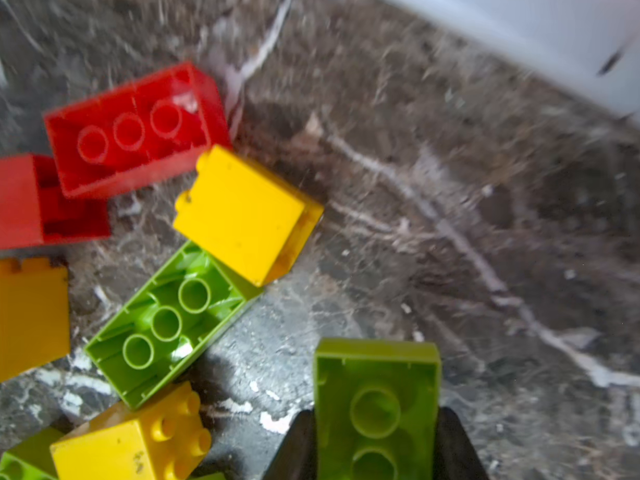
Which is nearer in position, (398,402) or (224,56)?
(398,402)

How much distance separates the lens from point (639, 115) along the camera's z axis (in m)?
0.096

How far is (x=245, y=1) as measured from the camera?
15.4cm

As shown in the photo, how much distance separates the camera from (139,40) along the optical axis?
16.7cm

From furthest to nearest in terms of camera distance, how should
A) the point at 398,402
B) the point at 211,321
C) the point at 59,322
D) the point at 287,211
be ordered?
the point at 59,322 > the point at 211,321 > the point at 287,211 > the point at 398,402

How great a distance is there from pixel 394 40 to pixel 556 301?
12.1 cm

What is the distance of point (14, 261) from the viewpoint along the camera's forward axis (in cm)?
16.8

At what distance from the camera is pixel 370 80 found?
0.144 meters

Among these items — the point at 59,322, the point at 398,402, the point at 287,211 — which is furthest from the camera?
the point at 59,322

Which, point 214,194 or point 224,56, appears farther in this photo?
point 224,56

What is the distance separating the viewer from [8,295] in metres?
0.159

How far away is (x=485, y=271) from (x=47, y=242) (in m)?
0.170

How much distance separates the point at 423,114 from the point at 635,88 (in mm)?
71

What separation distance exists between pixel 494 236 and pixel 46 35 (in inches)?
8.60

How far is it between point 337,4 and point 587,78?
0.101 metres

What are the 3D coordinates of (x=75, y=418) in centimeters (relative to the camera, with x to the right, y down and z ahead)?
(-11.3, 7.8, 18.8)

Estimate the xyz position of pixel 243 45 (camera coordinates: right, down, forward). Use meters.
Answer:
(-0.032, -0.079, 0.156)

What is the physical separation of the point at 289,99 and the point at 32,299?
134 millimetres

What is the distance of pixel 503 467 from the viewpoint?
0.142m

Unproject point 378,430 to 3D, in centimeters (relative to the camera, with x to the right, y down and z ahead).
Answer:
(1.3, 3.9, 7.7)

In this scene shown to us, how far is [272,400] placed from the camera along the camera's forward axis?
0.538 feet

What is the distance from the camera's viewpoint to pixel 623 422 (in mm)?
129

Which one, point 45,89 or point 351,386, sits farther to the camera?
point 45,89
